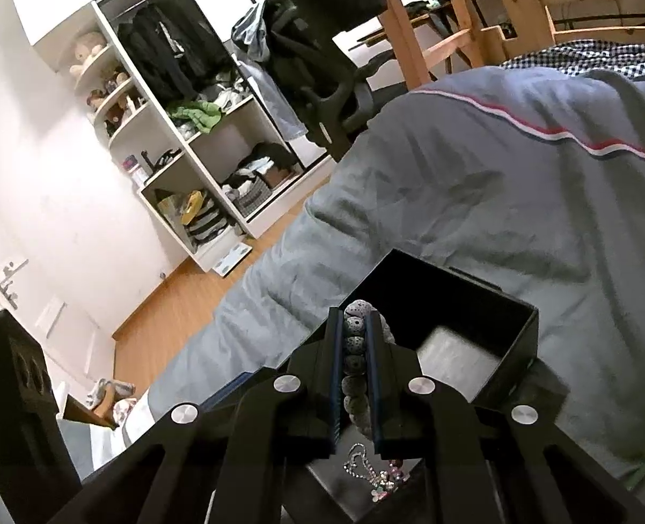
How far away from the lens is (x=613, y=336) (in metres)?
0.15

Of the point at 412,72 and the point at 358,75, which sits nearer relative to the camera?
the point at 412,72

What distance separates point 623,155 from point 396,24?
0.48 meters

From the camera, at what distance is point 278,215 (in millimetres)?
2164

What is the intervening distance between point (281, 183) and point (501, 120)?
80.53 inches

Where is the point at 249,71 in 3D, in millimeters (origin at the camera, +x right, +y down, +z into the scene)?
(-321, -776, 1190)

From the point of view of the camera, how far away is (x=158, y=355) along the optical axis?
5.733 ft

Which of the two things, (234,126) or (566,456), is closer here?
(566,456)

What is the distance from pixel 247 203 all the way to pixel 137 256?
40.14 inches

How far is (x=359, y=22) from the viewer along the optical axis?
404 mm

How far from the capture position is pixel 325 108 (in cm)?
129.9

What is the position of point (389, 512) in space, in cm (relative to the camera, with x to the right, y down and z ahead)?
(3.1, 13.4, 13.7)

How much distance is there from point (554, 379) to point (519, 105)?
1.007ft

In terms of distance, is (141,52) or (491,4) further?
(141,52)

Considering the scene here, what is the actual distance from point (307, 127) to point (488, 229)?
1318 mm

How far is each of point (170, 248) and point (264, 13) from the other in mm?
1867

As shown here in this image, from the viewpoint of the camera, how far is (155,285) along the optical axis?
8.024ft

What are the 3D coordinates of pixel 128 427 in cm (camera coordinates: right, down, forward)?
(-21.9, 18.5, 28.9)

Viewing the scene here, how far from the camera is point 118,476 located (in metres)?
0.05

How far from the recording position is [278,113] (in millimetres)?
1311

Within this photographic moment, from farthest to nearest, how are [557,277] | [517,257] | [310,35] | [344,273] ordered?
[310,35], [344,273], [517,257], [557,277]

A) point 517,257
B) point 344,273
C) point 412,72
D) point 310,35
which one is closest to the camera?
point 517,257

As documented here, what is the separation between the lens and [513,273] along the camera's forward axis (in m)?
0.23
